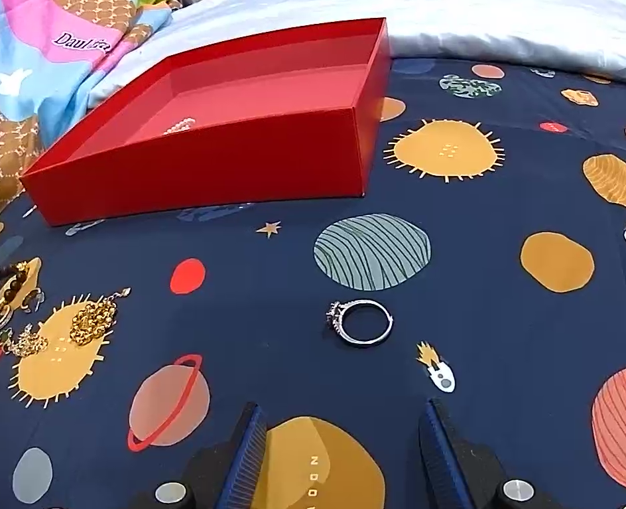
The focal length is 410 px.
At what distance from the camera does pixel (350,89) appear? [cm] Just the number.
32.8
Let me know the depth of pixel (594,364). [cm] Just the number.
11.6
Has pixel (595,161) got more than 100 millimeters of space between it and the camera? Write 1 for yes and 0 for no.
1
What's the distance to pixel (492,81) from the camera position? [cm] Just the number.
30.9
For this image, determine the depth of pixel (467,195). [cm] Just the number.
19.5
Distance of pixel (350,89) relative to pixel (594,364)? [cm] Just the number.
28.4
